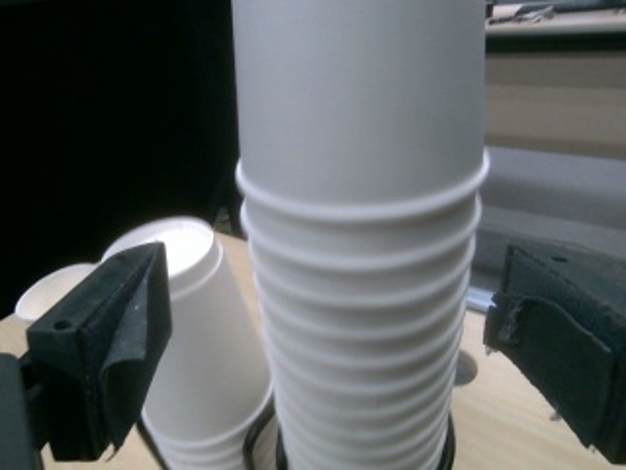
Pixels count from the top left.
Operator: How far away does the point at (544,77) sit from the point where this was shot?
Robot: 138.5 centimetres.
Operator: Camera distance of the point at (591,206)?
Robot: 159.9 centimetres.
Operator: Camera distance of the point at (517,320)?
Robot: 8.9 centimetres.
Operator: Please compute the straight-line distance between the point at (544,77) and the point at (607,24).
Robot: 20.4 centimetres.
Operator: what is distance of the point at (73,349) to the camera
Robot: 6.2 centimetres.
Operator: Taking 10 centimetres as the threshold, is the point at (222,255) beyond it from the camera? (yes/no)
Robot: Yes.
